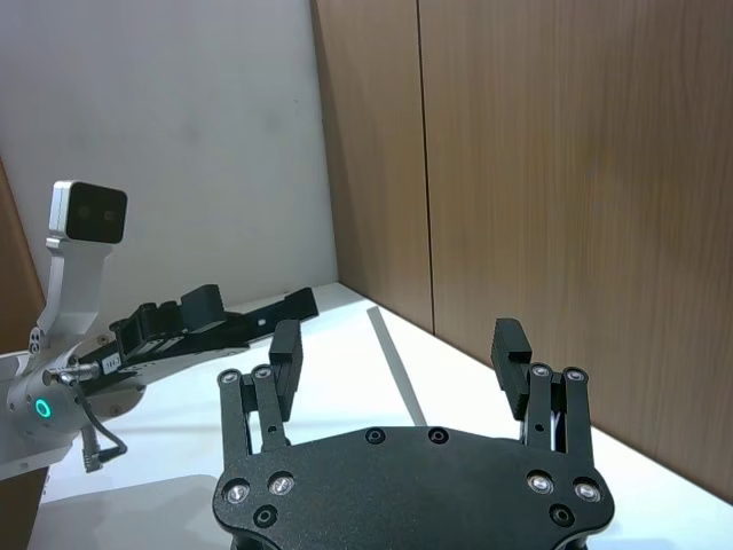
Is point [349, 509] more distant from the camera than 4 centimetres? -> Yep
How much distance separates the camera from point [620, 264]? Reply in plain English. -> I'd say 39.2 centimetres.
Ranking point [173, 88] and point [526, 513] by distance from the camera, which comes out farther? Reply in plain English. -> I think point [173, 88].
Quick one: depth of point [228, 127]? Reply in plain English. -> Somewhere near 79.0 centimetres.
